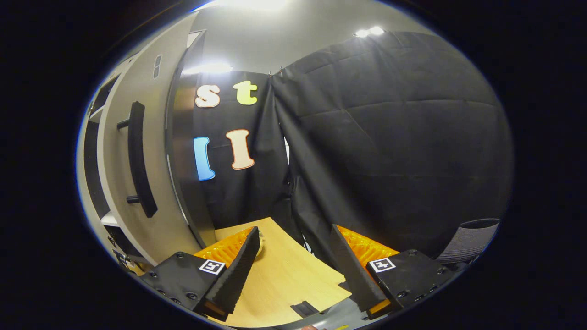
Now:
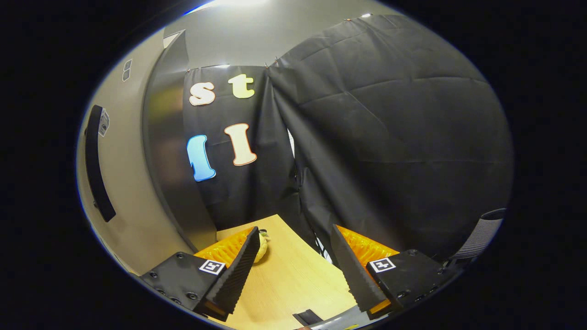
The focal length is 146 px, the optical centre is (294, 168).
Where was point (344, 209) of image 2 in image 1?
[332, 215]
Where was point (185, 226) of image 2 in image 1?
[196, 223]
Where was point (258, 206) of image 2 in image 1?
[252, 209]
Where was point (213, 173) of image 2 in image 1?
[212, 174]
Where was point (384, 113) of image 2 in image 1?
[375, 132]
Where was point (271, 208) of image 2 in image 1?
[264, 211]
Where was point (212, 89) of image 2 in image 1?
[217, 92]
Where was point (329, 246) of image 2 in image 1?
[318, 248]
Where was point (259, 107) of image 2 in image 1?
[260, 114]
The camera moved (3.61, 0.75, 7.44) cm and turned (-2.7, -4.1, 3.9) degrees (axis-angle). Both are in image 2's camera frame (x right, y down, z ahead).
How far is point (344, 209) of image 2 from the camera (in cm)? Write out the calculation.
In image 1: (332, 215)
Lens distortion: too large to triangulate
Estimated depth ~ 74.9 cm
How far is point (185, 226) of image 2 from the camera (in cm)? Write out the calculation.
In image 1: (196, 223)
Lens distortion: too large to triangulate
Estimated depth ~ 26.4 cm
